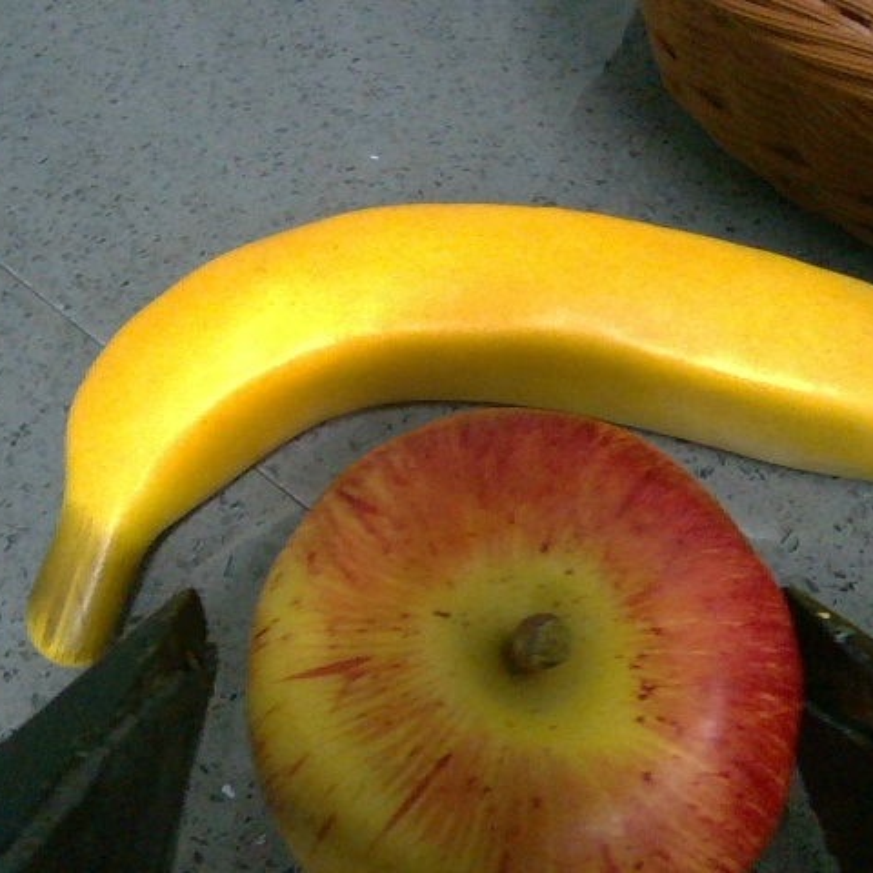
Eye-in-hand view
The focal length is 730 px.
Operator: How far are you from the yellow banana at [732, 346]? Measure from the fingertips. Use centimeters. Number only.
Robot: 7.1
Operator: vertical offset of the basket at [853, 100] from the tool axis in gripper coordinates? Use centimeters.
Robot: up 5.9
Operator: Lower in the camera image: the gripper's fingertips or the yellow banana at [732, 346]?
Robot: the gripper's fingertips
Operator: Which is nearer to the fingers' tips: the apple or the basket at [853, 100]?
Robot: apple
